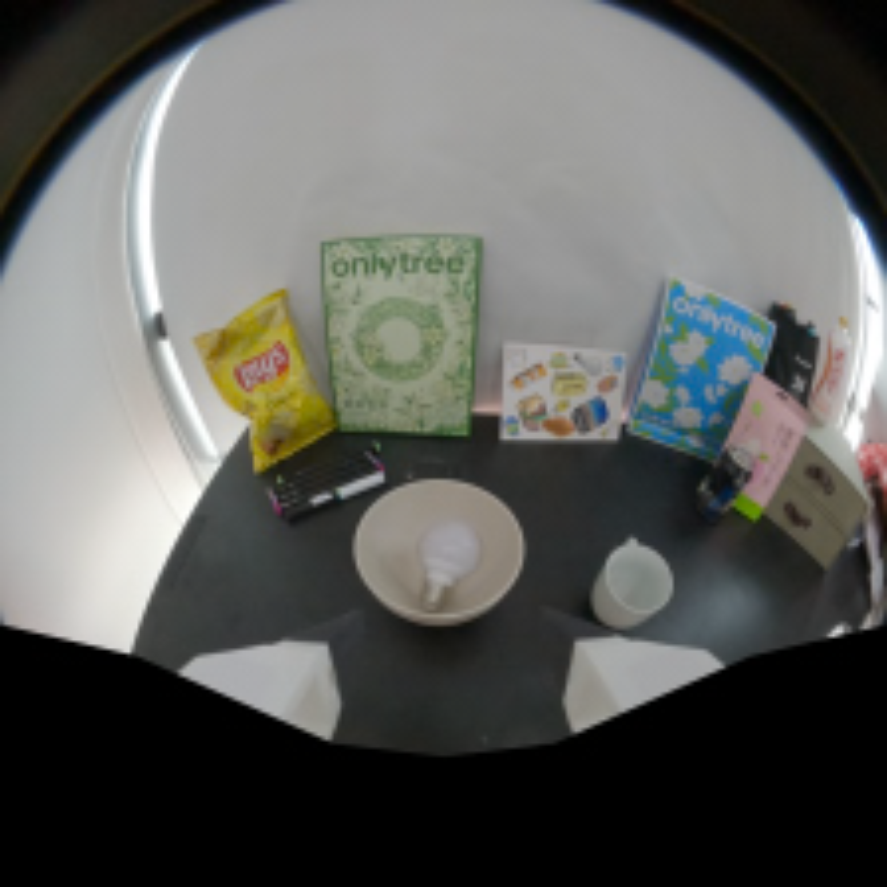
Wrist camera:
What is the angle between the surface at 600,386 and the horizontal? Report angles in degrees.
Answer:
69
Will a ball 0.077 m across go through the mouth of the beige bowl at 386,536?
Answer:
yes
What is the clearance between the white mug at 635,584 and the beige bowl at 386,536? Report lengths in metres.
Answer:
0.070
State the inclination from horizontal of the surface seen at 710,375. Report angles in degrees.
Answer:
89
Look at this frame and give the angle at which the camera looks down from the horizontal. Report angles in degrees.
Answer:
39
